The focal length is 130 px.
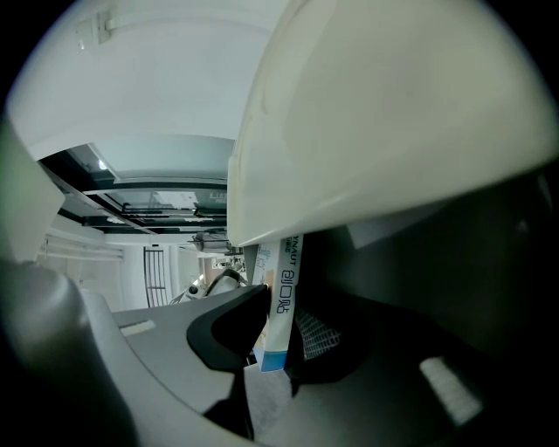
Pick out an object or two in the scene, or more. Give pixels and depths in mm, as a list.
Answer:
- package [280, 292]: 98 mm

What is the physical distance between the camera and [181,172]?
0.992 meters

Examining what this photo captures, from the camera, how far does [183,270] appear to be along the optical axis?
3.522 meters

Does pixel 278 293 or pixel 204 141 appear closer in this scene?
pixel 278 293

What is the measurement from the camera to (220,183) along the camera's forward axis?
1.245 meters

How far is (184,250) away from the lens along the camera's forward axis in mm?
3527

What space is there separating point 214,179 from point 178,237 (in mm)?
2685

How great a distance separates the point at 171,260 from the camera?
330.5 cm

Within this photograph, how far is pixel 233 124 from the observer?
354 millimetres

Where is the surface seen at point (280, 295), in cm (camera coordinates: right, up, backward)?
(-0.1, -6.0, -9.8)

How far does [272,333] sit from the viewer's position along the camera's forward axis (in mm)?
95

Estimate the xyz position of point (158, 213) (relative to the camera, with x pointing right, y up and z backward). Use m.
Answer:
(-1.775, 0.112, -1.492)

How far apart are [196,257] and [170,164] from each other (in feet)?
12.205

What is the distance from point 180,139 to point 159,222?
2.213 metres

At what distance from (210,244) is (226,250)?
374 mm

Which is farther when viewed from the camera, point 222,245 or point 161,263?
point 161,263

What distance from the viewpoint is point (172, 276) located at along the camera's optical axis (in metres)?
3.287
